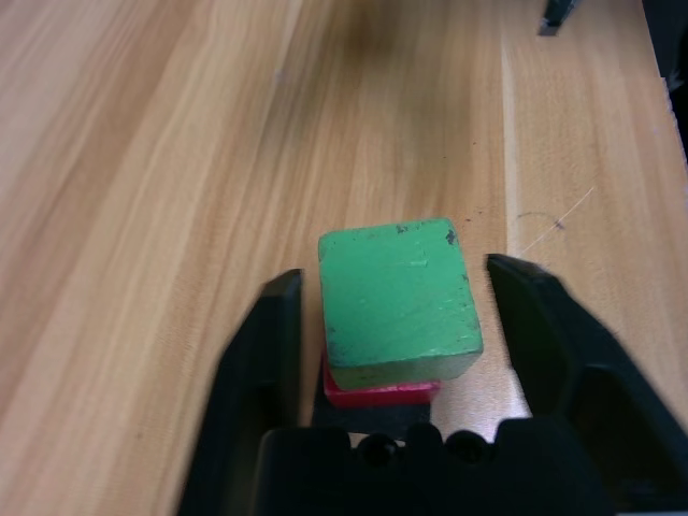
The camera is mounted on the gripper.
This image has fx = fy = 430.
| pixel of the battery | not visible |
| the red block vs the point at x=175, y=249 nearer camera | the red block |
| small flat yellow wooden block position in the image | not in view |
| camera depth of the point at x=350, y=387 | 141 mm |
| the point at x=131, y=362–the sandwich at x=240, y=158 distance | sandwich not visible |
